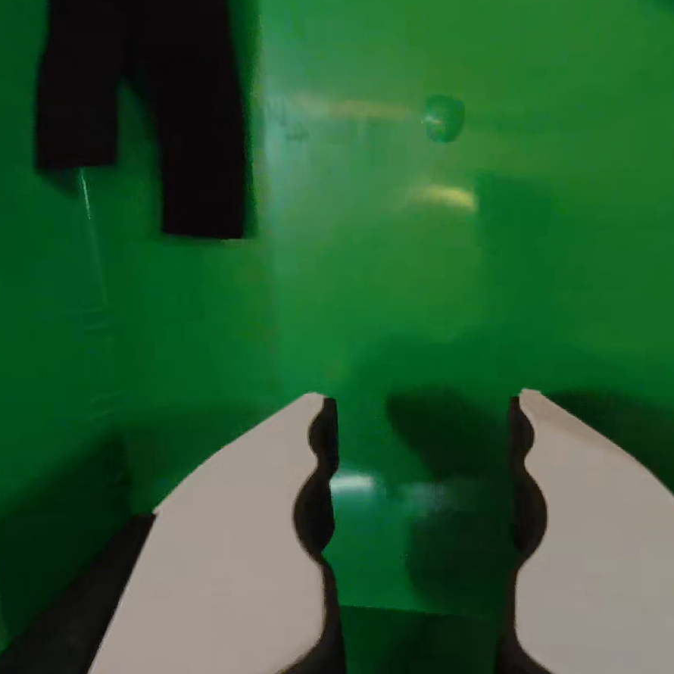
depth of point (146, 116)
17.0 centimeters
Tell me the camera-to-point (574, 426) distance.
10.9 centimeters
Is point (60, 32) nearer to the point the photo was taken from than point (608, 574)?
no
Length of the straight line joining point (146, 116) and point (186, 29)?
2.4 centimeters
